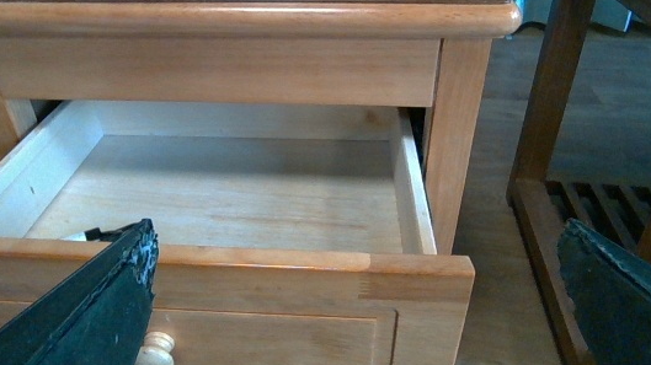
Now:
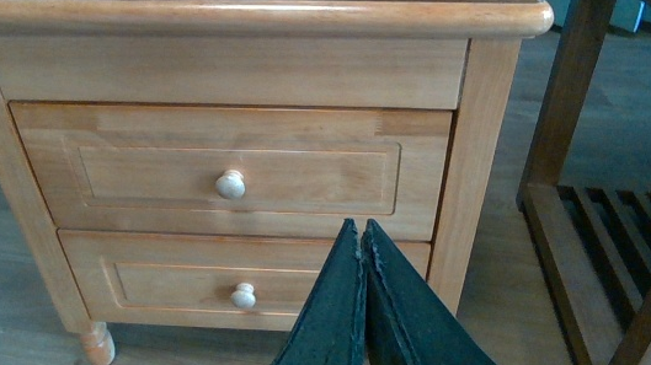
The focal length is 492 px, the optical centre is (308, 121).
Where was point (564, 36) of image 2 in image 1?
[547, 36]
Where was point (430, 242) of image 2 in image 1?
hidden
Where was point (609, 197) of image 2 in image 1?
[596, 191]
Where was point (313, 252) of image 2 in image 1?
hidden
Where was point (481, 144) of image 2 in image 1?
[456, 138]
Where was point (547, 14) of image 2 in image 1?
[514, 14]
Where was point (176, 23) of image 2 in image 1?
[164, 26]
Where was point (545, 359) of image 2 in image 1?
[530, 350]
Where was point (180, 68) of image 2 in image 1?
[169, 67]
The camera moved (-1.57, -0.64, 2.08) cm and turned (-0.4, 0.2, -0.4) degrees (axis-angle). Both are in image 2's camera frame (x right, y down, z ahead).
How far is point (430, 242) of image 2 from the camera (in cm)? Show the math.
Same point in image 1: hidden, so can't triangulate
Depth by eye ≈ 46.6 cm
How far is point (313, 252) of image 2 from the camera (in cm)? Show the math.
Same point in image 1: hidden, so can't triangulate
Depth by eye ≈ 47.5 cm
